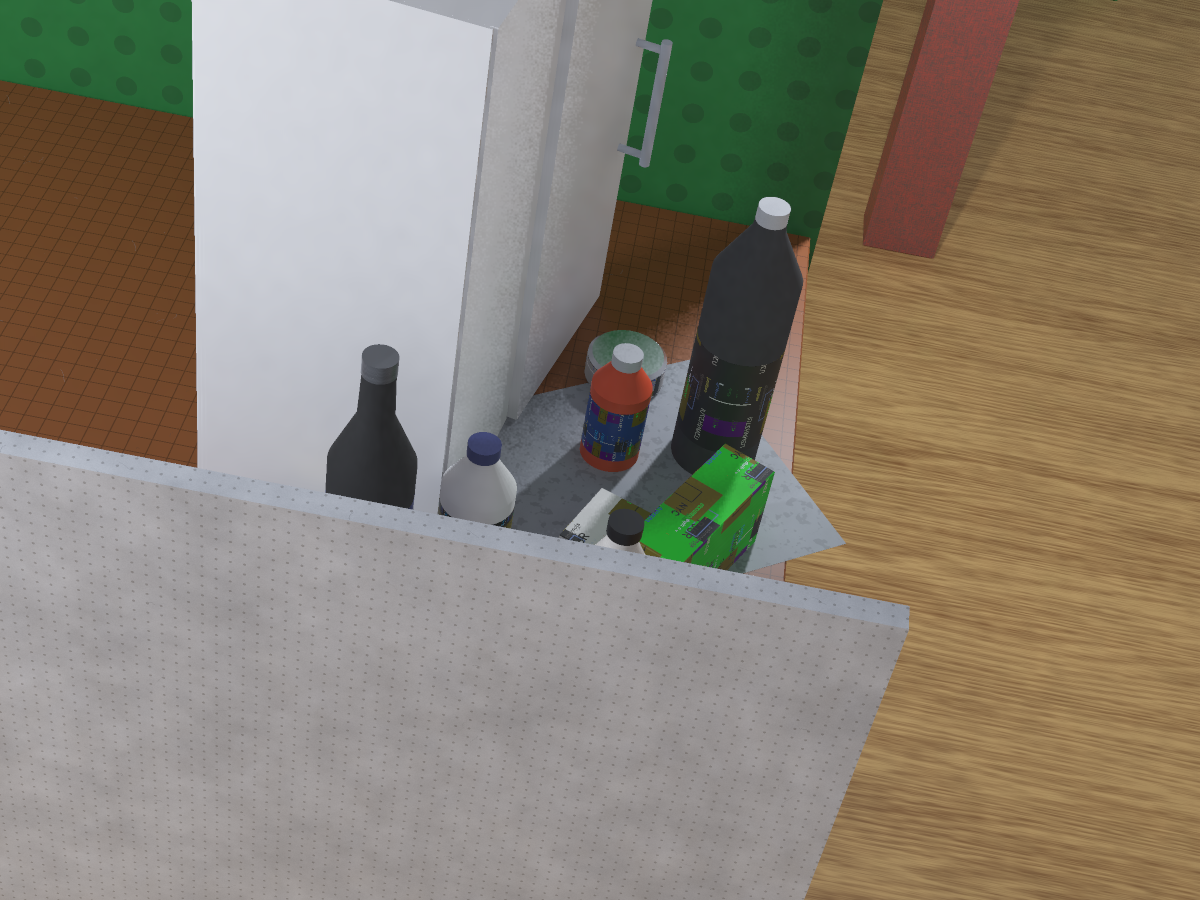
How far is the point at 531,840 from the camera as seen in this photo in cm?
132.5

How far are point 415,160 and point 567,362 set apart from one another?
54.3 centimetres

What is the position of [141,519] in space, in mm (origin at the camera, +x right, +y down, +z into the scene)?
(-291, 44, 1150)

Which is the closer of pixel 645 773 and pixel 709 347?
pixel 645 773

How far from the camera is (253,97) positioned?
1434mm

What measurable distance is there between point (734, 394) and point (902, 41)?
7.441ft

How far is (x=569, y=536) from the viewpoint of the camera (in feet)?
5.616

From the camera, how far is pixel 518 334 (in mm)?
1788

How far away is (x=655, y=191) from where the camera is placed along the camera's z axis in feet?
7.147

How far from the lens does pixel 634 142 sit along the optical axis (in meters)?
2.136

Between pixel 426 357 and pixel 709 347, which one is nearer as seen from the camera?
pixel 426 357

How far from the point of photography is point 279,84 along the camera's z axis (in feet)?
4.656

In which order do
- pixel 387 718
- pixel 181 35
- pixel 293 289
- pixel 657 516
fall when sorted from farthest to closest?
1. pixel 181 35
2. pixel 657 516
3. pixel 293 289
4. pixel 387 718

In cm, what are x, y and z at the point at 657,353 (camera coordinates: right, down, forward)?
(6.1, -10.2, 191.9)

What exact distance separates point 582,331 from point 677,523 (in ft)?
1.314

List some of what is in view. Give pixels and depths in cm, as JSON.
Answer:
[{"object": "bottle", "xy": [739, 341], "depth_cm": 171.5}]

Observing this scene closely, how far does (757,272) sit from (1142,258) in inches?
74.41

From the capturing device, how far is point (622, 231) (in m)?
2.131
